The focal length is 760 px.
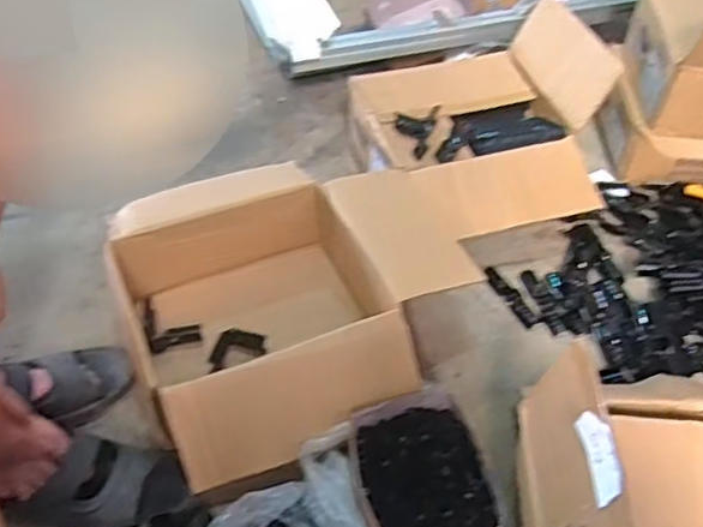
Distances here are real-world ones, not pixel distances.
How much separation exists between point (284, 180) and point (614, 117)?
61.8 centimetres

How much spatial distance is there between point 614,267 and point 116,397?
75.5 cm

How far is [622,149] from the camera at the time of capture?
4.339 feet

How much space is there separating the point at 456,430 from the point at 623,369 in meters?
0.297

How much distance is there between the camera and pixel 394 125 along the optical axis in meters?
1.230

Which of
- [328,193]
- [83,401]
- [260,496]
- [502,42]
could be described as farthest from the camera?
[502,42]

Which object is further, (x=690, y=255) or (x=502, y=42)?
(x=502, y=42)

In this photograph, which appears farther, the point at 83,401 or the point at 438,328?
the point at 438,328

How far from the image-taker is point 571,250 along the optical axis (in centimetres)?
119.9

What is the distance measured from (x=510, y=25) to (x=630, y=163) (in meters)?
0.375

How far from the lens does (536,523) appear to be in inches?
29.71

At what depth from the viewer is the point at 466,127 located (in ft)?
4.258

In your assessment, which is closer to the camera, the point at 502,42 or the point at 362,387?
the point at 362,387

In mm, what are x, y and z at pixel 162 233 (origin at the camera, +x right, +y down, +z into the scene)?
(-264, -43, 1095)

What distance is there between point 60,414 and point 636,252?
864 mm

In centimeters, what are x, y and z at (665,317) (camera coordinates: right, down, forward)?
(46.1, 7.9, 107.9)

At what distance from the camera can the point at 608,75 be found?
3.999 ft

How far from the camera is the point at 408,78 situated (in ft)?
4.400

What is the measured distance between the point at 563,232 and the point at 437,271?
0.311 m

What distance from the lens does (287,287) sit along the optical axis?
3.764ft

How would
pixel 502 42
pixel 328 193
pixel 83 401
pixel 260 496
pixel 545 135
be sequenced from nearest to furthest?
pixel 260 496, pixel 83 401, pixel 328 193, pixel 545 135, pixel 502 42

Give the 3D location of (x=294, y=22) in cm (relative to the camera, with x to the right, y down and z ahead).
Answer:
(-9.8, -42.8, 135.4)

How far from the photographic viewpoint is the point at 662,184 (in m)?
1.297
